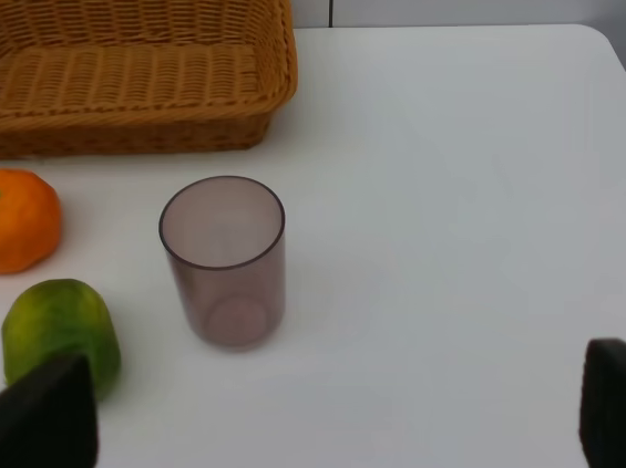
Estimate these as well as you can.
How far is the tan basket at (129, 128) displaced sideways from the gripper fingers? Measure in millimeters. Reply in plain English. The TCP must translate sideways to align with the tan basket at (129, 128), by 143 millimeters to the left.
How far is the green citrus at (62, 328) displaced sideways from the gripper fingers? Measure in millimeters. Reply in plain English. The TCP must translate sideways to align with the green citrus at (62, 328), by 141 millimeters to the left.
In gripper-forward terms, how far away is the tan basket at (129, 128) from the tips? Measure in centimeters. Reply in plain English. Measured along the approach axis, the fingertips are short of the tan basket at (129, 128) by 39.5 centimeters.
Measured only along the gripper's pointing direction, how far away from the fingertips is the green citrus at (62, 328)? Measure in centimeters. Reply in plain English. Projected onto the approach axis, the distance from the fingertips to the green citrus at (62, 328) comes to 21.8 centimeters.
